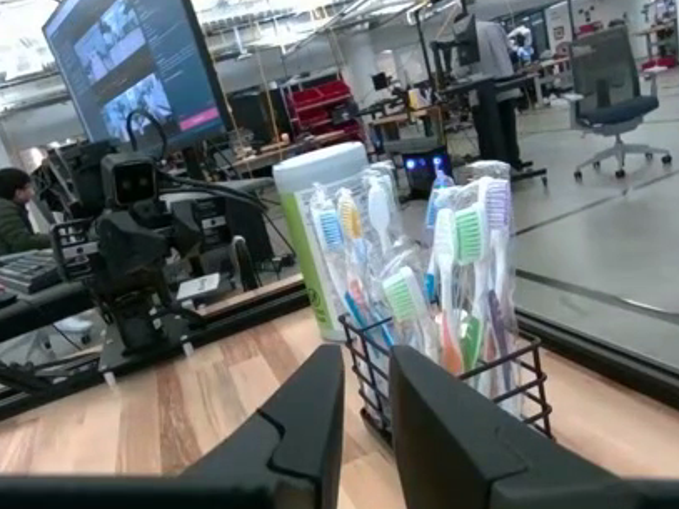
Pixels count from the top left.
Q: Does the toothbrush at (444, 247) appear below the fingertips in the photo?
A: No
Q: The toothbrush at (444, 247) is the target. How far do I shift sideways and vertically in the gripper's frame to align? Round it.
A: Right: 6 centimetres; down: 4 centimetres
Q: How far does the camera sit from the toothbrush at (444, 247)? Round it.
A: 31 centimetres
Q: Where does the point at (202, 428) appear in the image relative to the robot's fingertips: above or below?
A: Below
